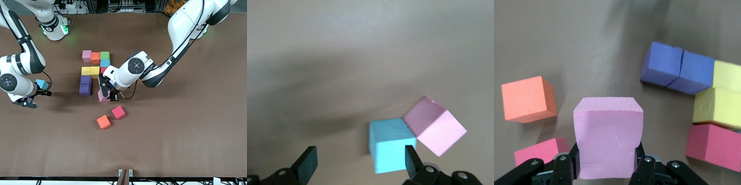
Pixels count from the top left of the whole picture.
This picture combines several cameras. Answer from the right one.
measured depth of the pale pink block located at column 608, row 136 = 12.6 centimetres.
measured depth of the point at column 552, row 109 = 26.3 centimetres.
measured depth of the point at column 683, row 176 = 9.5 centimetres.
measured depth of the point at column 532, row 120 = 27.2 centimetres.
